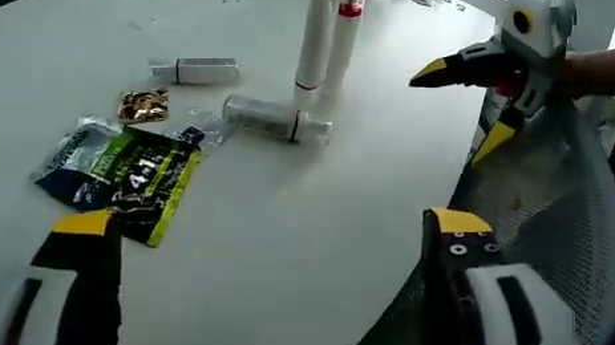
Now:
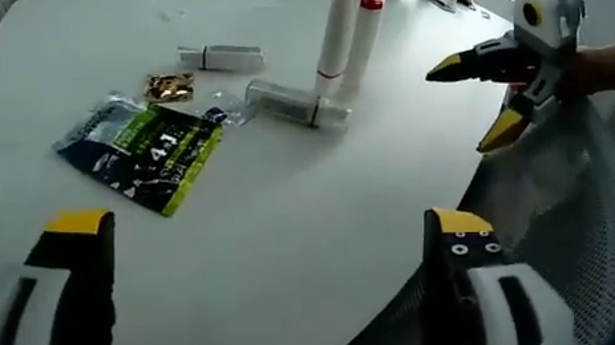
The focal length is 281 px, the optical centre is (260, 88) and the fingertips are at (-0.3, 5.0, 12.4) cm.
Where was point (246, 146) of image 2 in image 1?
[227, 166]
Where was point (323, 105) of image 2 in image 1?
[303, 120]
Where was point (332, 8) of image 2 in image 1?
[309, 17]
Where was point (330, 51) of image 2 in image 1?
[308, 61]
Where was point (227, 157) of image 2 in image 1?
[209, 179]
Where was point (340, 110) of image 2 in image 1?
[321, 124]
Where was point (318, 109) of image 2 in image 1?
[298, 124]
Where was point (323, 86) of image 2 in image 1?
[302, 99]
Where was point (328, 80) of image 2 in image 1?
[307, 91]
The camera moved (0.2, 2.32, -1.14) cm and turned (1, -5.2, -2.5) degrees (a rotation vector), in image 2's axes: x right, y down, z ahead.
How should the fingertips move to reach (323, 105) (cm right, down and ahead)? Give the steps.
Match in image 1: (303, 120)
Lens distortion: small
Without the rotation = (303, 120) rotated by (-1, 5.2, 2.5) degrees = (328, 128)
Parallax in y = 128 - 105 = 23 px
Pixels from centre = 128 - 88 = 40 px
Depth = (focal length * move down - pixels from centre * move ahead) / parallax = (281 * 2.32 - 40 * (-1.14)) / 23 = (651.92 - (-45.6)) / 23 = 697.52 / 23 = 30.3 cm
Right of the camera = (x - centre x) * depth / focal length = (323 - 260) * 30.3 / 281 = 6.8 cm
Down from the camera = (y - centre y) * depth / focal length = (105 - 88) * 30.3 / 281 = 1.8 cm
Offset = (right, down, depth) - fingertips = (6.8, 1.8, 30.3) - (-0.3, 5.0, 12.4) = (7.1, -3.2, 17.9) cm
Would the fingertips close on that exact spot? no
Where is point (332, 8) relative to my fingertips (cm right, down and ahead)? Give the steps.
Match in image 1: (309, 17)
Lens distortion: too large to triangulate
Depth by eye ≈ 30.2 cm
Right of the camera ≈ 8.2 cm
Down from the camera ≈ -9.1 cm
Offset = (right, down, depth) - fingertips = (8.2, -9.1, 30.2) - (-0.3, 5.0, 12.4) = (8.5, -14.1, 17.8) cm
Would the fingertips close on that exact spot? no
